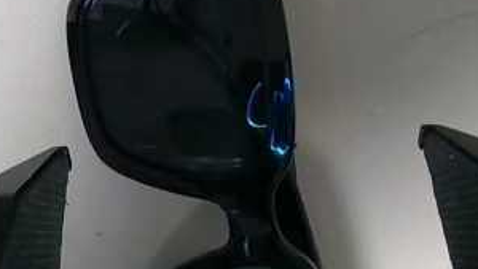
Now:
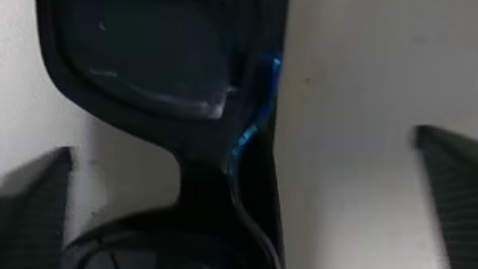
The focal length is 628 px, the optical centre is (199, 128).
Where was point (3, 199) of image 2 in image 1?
on the gripper
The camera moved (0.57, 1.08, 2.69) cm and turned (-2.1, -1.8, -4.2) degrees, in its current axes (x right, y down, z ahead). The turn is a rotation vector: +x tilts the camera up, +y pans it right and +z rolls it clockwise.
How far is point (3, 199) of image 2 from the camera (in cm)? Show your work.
Match in image 1: it moves with the camera, so can't triangulate
Estimated depth ≈ 10.2 cm
